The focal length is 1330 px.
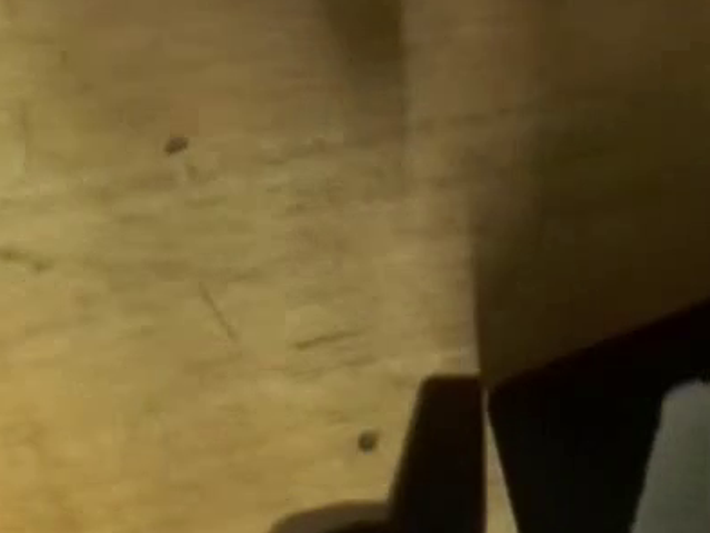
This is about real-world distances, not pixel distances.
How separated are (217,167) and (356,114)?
0.077ft

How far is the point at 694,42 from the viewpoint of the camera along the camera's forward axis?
0.211 m

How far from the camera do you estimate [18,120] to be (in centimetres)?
21.2

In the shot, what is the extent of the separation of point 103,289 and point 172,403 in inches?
0.99

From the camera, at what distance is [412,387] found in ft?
0.794

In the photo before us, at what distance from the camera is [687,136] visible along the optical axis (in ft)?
0.720

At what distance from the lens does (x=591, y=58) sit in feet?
0.694

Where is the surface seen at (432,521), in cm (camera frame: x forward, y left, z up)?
(12.5, -0.7, -2.4)

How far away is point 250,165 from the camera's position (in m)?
0.218

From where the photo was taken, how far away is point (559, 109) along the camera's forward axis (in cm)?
21.6

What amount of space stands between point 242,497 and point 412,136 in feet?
0.256

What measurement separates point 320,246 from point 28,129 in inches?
1.92

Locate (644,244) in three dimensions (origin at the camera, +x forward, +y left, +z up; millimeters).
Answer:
(230, -51, 4)

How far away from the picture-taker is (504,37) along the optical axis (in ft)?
0.686

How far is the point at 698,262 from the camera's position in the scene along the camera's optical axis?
0.762 feet

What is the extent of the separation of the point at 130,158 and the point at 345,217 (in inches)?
1.38

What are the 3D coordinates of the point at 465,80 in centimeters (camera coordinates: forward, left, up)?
(21.2, -1.8, 3.0)
